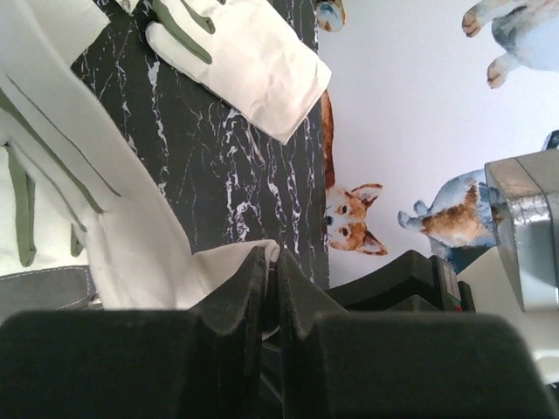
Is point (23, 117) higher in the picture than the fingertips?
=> Yes
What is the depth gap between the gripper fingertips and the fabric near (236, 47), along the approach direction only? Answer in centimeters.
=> About 34.5 cm
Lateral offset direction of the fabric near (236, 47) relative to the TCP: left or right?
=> Left
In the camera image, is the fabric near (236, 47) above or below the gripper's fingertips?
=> Above
